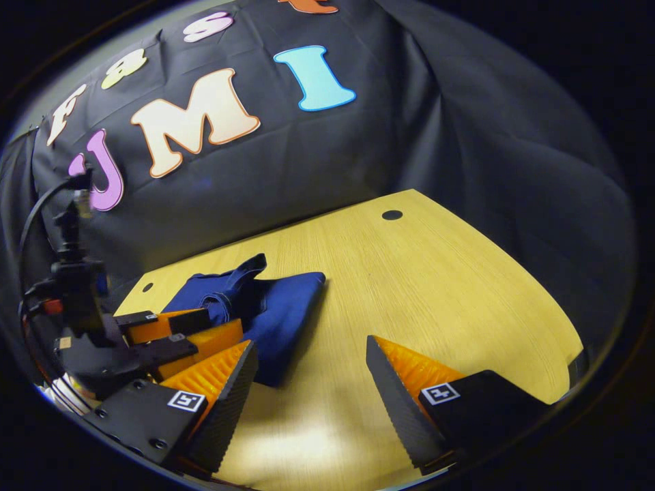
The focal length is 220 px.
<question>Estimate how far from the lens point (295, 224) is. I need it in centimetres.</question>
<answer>69.6 centimetres</answer>
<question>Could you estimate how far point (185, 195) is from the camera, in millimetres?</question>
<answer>561 millimetres</answer>
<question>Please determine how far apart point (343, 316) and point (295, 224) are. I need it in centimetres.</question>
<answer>43.6 centimetres</answer>
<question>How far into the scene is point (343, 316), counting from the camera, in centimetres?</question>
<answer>33.3 centimetres</answer>
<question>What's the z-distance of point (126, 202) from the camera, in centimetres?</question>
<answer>50.0 centimetres</answer>
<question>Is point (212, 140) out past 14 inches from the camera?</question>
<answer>yes</answer>
